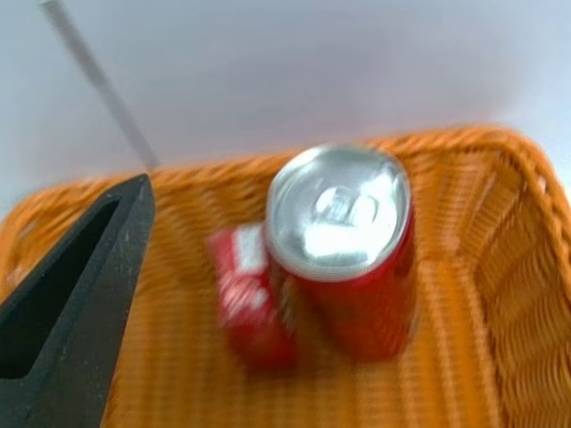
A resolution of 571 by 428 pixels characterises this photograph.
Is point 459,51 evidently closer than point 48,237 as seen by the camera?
Yes

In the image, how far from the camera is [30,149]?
0.330m

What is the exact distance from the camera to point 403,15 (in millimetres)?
262

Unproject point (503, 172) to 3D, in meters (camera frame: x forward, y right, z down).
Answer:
(0.336, 0.123, -0.023)

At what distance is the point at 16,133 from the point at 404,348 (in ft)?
0.803

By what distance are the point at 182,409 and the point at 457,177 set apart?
0.215m

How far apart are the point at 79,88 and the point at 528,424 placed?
0.279 meters

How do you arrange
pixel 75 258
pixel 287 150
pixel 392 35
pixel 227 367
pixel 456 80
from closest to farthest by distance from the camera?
pixel 75 258 < pixel 392 35 < pixel 456 80 < pixel 287 150 < pixel 227 367

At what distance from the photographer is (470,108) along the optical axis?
1.078 ft

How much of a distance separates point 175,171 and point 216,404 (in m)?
0.142

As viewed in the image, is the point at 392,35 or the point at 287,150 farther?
the point at 287,150

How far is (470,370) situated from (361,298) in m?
0.132

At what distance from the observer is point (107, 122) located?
31.4 cm

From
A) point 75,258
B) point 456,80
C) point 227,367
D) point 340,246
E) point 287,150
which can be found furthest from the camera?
point 227,367

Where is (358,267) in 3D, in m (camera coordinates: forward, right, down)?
(0.240, 0.029, 0.021)

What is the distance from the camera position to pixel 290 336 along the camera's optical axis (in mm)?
335

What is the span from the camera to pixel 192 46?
0.271 metres

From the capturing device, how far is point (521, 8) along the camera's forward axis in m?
0.264

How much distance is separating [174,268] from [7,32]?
18.4 cm

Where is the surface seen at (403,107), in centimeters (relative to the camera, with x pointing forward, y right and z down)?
(32.1, 6.3, -5.7)

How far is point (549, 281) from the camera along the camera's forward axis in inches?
11.82

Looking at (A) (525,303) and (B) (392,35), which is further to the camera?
(A) (525,303)

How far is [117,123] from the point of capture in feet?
1.033
